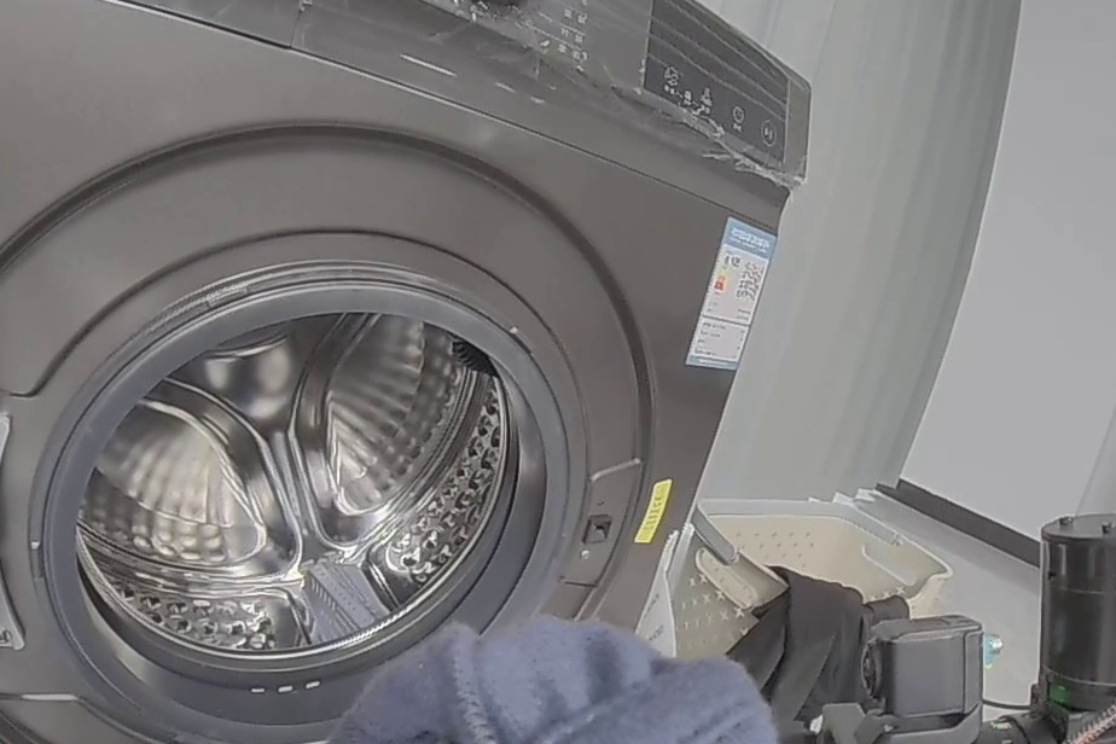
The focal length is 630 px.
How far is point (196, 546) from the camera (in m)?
0.549
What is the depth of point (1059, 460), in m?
1.854
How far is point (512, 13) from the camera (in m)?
0.300
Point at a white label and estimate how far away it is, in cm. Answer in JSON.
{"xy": [734, 289], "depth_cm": 47.0}
